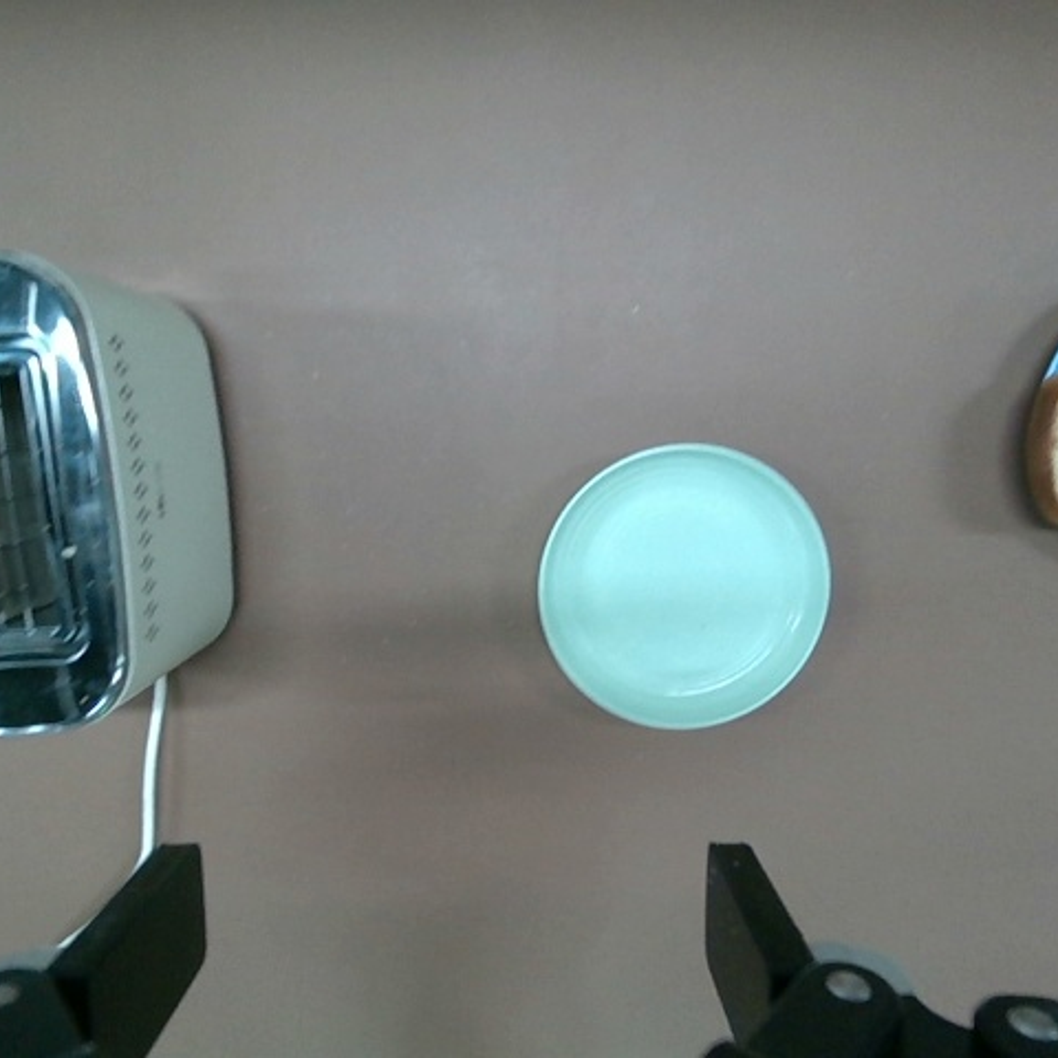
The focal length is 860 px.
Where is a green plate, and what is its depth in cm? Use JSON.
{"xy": [684, 571], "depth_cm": 60.3}
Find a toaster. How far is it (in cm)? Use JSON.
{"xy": [60, 386], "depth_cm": 42.1}
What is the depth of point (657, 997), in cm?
65.7
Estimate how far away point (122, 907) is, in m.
0.126
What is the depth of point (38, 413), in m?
0.423
